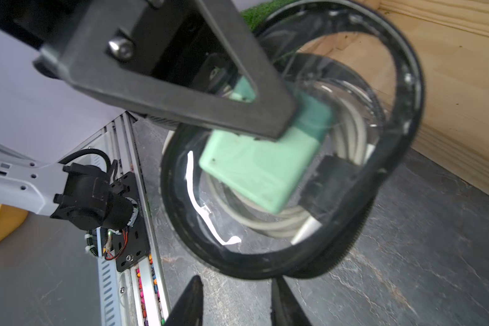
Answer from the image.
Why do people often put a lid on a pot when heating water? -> A lid traps heat and steam, so the water boils faster and uses less energy.
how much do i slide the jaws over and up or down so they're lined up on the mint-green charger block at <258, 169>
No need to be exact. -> Right 0 inches; up 2 inches
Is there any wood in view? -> Yes, at the upper right.
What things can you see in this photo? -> There is a clear case with a black rim holding a mint-green block and a pale cable, along with robot parts, a metal rail, a dark grey surface and some light wood.
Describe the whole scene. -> A dark gripper part reaches over a clear, black-rimmed case that holds a mint-green block and a coiled pale cable. Below it is a dark grey, stone-like surface, with light wood at the upper right. On the left, another robot arm with a black joint sits near a metal rail.
